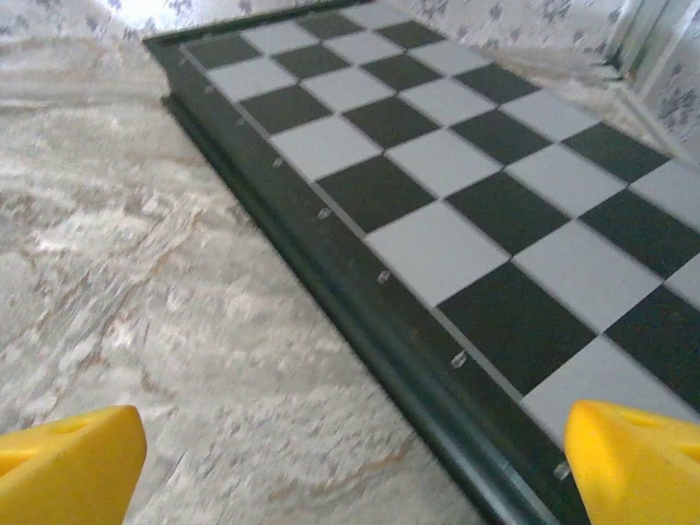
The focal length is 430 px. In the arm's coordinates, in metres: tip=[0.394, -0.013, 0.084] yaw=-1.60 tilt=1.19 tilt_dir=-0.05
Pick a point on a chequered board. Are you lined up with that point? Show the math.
Chequered board: pixel (438, 208)
Spot straight below the gripper: (349, 505)
Offset right in the image ≈ 0.037 m
Offset up in the image ≈ 0.101 m
Image right, in the arm's axes = (cos(yaw), sin(yaw)) = (cos(-1.60), sin(-1.60)) = (-0.029, -1.000)
Image up, in the arm's axes = (-sin(yaw), cos(yaw)) = (1.000, -0.029)
Move = offset right × image right + offset up × image up = 0.037 × (-0.029, -1.000) + 0.101 × (1.000, -0.029) = (0.100, -0.040) m
Goal = tip + move = (0.394, -0.013) + (0.100, -0.040) = (0.494, -0.053) m
Distance to move = √(0.100² + (-0.040)²) = 0.108 m
Lined up (within 0.02 m)? 0.108 ≥ 0.02, so no
